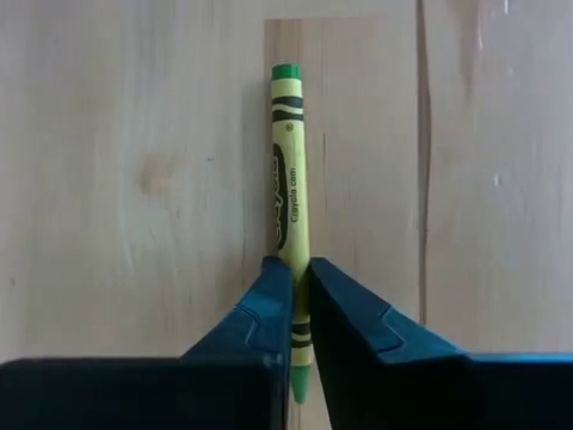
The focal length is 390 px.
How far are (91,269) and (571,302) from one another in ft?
0.389

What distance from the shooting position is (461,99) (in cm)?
9.5

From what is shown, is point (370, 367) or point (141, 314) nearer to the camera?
point (370, 367)

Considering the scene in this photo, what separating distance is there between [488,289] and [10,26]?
134 mm

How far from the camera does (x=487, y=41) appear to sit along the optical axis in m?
0.094

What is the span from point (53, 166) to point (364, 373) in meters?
0.085

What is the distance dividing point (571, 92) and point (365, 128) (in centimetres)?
5.0

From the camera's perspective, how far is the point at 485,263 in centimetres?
9.7

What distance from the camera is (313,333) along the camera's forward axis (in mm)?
95

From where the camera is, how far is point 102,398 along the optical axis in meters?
0.034

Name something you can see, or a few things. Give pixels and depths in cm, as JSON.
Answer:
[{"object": "yellow-green crayon", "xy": [290, 179], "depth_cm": 9.2}]

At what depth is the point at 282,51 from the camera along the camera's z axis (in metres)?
0.093

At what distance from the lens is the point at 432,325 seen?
0.320 ft

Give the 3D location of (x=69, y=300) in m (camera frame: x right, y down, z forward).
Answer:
(-0.054, 0.021, 0.095)

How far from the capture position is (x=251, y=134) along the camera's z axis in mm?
94

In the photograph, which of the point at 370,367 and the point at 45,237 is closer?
the point at 370,367

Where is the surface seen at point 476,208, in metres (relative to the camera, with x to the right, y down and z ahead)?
(0.046, -0.002, 0.096)
